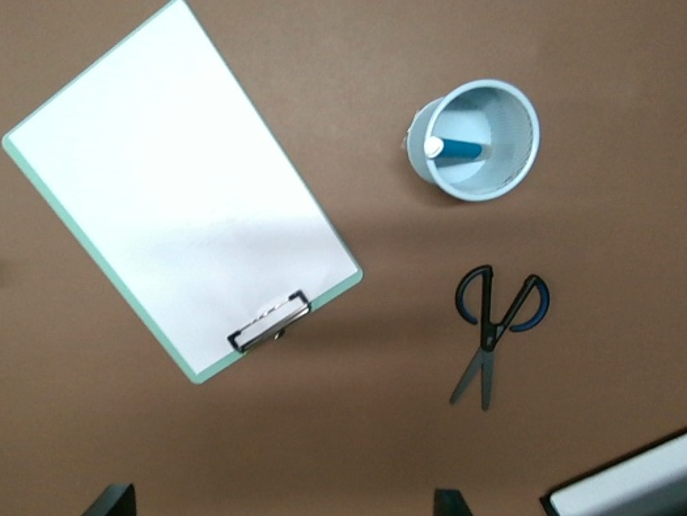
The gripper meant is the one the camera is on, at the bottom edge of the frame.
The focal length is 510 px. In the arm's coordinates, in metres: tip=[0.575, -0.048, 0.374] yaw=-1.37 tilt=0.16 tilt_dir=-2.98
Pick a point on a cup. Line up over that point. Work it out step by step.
Cup: pixel (517, 177)
Where the gripper would land: (310, 275)
Gap right in the picture ~ 0.167 m
Gap up in the picture ~ 0.097 m
Picture right, in the arm's axes = (cos(yaw), sin(yaw)) = (cos(-1.37), sin(-1.37)) = (0.199, -0.980)
Picture up, in the arm's axes = (-sin(yaw), cos(yaw)) = (0.980, 0.199)
Move = gap right * picture right + gap up * picture up = 0.167 * (0.199, -0.980) + 0.097 * (0.980, 0.199) = (0.128, -0.144) m
Goal = tip + move = (0.575, -0.048) + (0.128, -0.144) = (0.703, -0.192) m
Length of the move = sqrt(0.128**2 + (-0.144)**2) = 0.193 m
Lined up already (within 0.02 m)? 0.193 >= 0.02, so no
